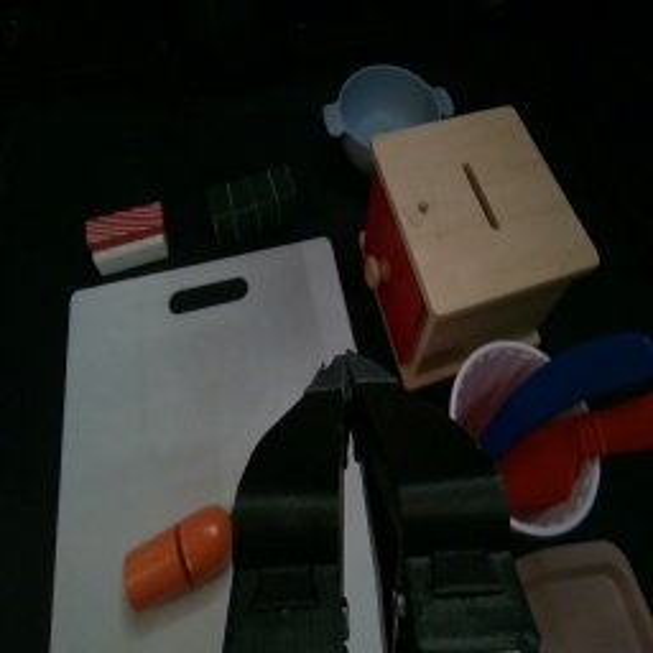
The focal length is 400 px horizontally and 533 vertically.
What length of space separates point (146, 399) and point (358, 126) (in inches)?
13.70

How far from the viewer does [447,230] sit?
12.78 inches

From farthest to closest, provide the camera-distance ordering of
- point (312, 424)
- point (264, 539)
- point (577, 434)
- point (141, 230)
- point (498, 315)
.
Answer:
point (141, 230) > point (498, 315) > point (577, 434) > point (312, 424) > point (264, 539)

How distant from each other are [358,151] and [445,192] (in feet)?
0.504

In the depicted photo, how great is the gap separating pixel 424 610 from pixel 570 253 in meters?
0.318

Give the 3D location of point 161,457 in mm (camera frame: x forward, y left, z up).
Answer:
(348, 145, -87)

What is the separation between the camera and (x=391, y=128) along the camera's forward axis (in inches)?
20.82

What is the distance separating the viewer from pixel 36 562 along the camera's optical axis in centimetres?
31.0

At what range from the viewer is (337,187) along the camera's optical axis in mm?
496

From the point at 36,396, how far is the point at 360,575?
31.4cm

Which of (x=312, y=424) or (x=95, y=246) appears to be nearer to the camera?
(x=312, y=424)

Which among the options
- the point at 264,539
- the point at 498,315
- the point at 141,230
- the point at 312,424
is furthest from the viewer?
the point at 141,230

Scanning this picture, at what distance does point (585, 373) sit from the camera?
0.253 metres

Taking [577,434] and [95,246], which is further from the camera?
[95,246]

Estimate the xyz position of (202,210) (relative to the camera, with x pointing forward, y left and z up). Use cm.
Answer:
(46.8, 14.7, 10.0)

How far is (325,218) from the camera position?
0.475 m

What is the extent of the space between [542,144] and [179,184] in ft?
1.630

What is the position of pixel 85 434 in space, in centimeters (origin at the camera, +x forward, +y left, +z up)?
(35.2, 21.6, -7.3)

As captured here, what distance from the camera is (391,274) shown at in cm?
37.0

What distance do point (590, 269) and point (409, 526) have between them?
31.8cm

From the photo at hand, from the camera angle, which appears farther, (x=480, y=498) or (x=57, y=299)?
(x=57, y=299)

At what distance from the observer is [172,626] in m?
0.298

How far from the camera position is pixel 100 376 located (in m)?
0.375
